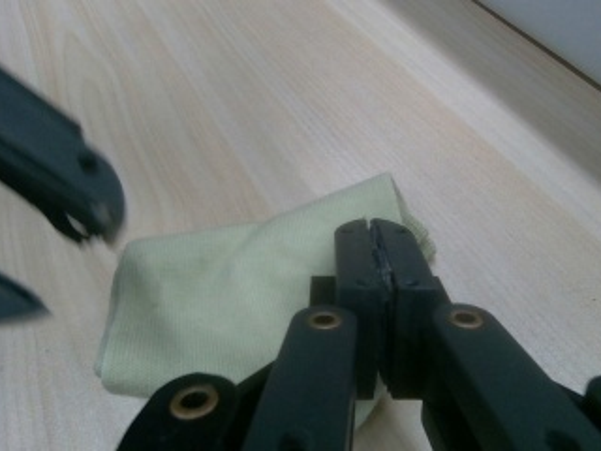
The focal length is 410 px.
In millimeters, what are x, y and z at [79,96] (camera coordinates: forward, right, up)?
(210, -109, 64)

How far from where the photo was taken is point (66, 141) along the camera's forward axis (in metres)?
0.082

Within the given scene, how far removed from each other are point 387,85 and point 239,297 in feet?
0.364

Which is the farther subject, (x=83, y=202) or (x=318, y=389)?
(x=83, y=202)

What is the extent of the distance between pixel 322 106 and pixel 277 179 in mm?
40

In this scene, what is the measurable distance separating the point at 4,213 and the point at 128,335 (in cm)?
10.0

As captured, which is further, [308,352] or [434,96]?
[434,96]

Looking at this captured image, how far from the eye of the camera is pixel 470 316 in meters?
0.065

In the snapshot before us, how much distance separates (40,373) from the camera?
0.142 meters

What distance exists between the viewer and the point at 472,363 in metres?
0.054

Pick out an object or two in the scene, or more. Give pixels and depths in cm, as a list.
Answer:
- cloth (216, 290): 12.2 cm

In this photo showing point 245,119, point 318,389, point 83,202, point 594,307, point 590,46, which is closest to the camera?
point 318,389

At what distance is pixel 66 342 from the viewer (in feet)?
0.477

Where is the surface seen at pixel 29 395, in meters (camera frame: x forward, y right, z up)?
(0.139, -0.088, -0.055)

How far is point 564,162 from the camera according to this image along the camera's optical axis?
0.449 feet

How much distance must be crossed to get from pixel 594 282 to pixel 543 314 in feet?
0.062

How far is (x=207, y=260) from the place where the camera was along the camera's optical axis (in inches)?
5.24

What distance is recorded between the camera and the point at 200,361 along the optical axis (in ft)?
0.366
